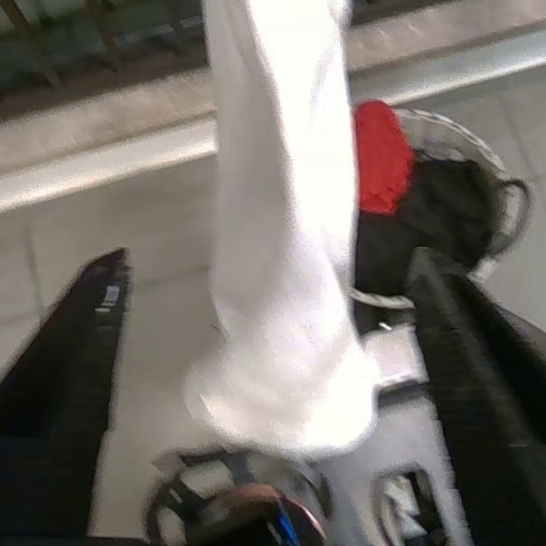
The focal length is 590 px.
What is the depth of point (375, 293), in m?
1.014
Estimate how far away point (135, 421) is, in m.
1.274
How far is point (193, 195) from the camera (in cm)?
141.8
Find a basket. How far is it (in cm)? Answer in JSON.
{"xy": [440, 140], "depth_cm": 104.7}
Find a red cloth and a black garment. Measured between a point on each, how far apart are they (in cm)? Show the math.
Red cloth: at (384, 155), depth ≈ 99.0 cm
Black garment: at (445, 214), depth ≈ 99.8 cm
Offset in the image plane ≈ 14.5 cm
Depth offset = 99.8 - 99.0 = 0.8 cm
Straight-line distance = √(offset in the image plane² + depth offset²) = √(14.5² + 0.8²) = 14.5 cm
